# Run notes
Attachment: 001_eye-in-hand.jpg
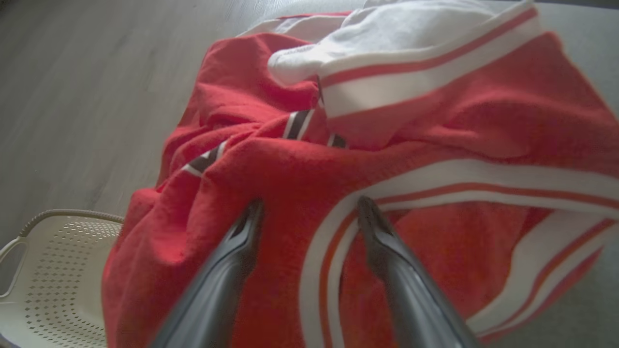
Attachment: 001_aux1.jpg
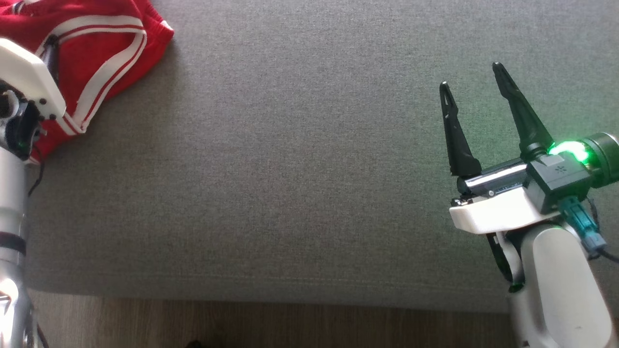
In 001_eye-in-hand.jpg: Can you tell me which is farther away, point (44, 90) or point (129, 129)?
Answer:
point (44, 90)
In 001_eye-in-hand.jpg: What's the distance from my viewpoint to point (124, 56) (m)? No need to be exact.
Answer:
approximately 0.83 meters
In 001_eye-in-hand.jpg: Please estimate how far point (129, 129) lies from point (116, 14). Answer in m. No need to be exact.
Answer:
approximately 0.62 meters
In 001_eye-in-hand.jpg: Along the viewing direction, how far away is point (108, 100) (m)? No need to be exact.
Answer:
approximately 0.76 meters
